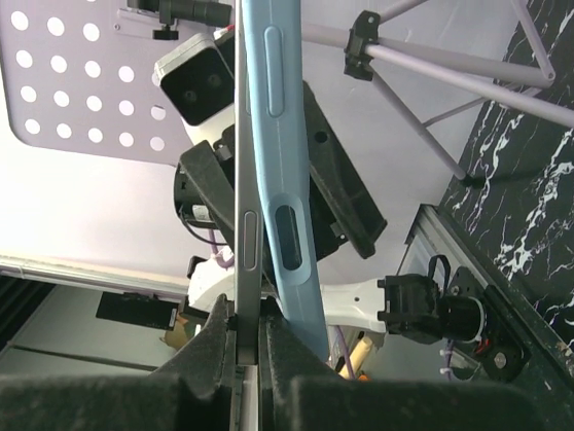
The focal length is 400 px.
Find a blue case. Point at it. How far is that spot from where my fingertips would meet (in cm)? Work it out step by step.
Where the fingertips would meet: at (250, 304), depth ≈ 14.9 cm
Blue case: at (271, 21), depth ≈ 9.3 cm
Ahead = object depth - fingertip depth = 9.3 - 14.9 = -5.6 cm
Right of the fingertips ≈ 0.5 cm
Down from the fingertips ≈ -7.3 cm
Distance = √(ahead² + right² + down²) = √((-5.6)² + 0.5² + (-7.3)²) = 9.2 cm
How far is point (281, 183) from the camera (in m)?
0.105
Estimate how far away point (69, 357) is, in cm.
329.4
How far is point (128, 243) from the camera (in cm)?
88.7
